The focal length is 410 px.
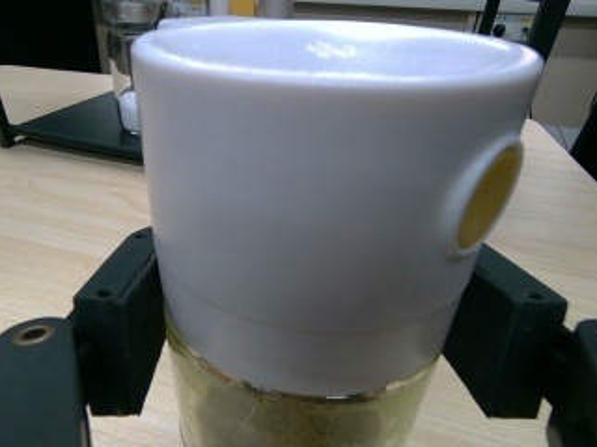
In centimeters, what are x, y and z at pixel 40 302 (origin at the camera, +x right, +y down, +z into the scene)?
(-12.5, 3.8, 18.3)

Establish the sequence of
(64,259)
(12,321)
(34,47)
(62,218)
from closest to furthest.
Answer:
(12,321), (64,259), (62,218), (34,47)

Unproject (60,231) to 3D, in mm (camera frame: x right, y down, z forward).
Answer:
(-146, 5, 234)

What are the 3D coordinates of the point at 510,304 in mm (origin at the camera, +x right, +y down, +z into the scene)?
(34, 13, 69)

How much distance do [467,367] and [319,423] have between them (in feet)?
0.12

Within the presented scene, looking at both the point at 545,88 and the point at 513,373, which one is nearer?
the point at 513,373

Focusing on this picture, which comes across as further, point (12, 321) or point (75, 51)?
point (75, 51)

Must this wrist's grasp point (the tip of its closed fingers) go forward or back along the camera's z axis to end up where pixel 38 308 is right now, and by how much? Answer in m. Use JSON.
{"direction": "forward", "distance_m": 0.067}

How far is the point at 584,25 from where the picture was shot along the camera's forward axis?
4.564ft

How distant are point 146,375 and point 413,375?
0.153 ft

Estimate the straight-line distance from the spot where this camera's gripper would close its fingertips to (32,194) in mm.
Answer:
245

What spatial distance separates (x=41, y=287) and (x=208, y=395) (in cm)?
17.3

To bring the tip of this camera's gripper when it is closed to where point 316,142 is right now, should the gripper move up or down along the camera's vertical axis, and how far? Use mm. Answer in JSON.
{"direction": "up", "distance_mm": 16}

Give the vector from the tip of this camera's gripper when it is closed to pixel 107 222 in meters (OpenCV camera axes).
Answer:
(-0.119, -0.009, 0.134)

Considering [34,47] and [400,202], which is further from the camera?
[34,47]

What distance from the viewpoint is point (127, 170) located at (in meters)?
0.31

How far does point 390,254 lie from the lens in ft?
0.14

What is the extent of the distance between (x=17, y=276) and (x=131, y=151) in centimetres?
14.4

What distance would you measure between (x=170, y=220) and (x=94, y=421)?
0.13m

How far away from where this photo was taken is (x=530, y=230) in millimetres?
281

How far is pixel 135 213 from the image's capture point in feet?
0.85

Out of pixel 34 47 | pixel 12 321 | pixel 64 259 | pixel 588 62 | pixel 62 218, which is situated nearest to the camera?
pixel 12 321

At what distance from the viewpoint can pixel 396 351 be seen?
5.4cm

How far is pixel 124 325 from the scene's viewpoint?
0.06 m

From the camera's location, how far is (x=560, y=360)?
0.07 m

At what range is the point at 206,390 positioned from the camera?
62mm

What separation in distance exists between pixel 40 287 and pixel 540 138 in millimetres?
477
